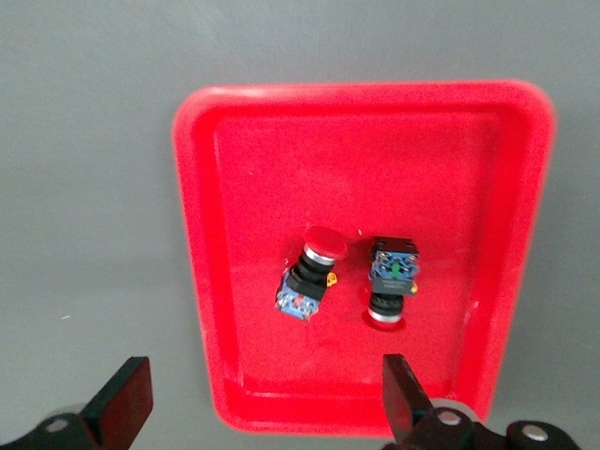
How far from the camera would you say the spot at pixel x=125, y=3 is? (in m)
0.274
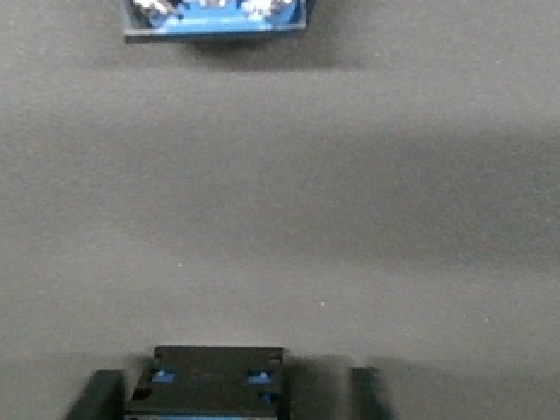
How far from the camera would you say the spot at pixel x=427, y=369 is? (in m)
0.163
